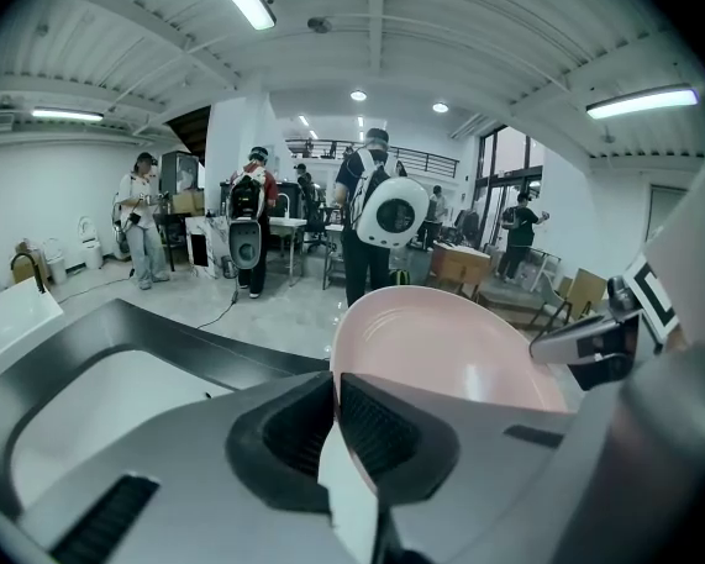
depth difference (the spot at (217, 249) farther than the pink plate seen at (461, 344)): 1.81 meters
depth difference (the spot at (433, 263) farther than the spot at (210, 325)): 0.94 meters
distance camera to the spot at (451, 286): 2.33 meters
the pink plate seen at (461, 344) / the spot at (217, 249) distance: 2.62 meters
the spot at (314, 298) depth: 2.04 meters
